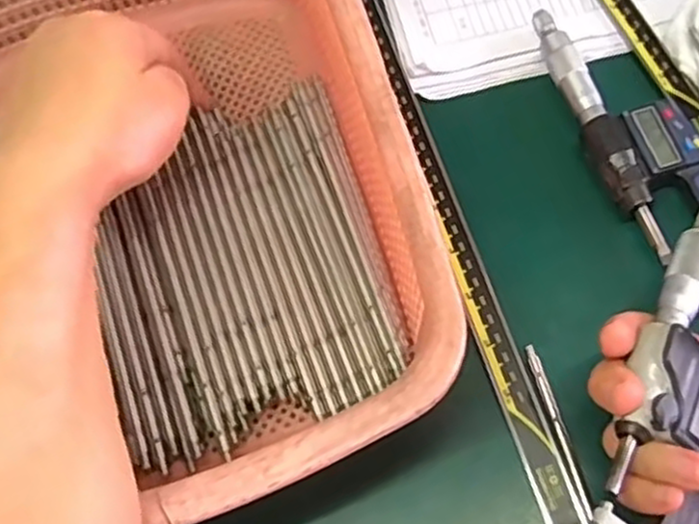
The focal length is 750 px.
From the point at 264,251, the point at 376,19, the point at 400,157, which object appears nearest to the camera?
the point at 400,157

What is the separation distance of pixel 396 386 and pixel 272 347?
90 mm

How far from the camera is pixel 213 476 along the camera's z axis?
27.1cm

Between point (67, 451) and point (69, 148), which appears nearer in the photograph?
point (67, 451)

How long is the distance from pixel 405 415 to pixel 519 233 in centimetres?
14.9

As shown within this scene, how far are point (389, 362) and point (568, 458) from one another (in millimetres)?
89

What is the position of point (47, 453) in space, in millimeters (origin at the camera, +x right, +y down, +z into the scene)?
(-87, 58, 242)

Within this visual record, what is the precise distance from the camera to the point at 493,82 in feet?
1.33

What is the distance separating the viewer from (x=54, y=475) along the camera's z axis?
24.0 cm

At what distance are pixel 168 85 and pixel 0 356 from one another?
0.473 ft

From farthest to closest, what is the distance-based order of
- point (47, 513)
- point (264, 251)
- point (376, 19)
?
1. point (376, 19)
2. point (264, 251)
3. point (47, 513)

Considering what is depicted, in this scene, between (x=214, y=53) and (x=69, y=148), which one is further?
(x=214, y=53)

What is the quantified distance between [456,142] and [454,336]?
155 millimetres

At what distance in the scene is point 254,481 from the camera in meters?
0.27

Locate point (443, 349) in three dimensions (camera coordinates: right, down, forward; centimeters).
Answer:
(3.6, 3.3, 27.7)

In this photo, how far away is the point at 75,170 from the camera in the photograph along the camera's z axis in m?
0.31

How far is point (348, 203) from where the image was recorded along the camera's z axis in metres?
0.38

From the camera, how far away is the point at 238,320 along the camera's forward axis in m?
0.36

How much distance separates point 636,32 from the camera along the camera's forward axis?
404mm

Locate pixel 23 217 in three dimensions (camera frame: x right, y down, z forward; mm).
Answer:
(-110, -14, 295)

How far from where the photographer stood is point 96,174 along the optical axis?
1.051 ft

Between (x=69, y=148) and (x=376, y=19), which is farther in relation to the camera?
(x=376, y=19)
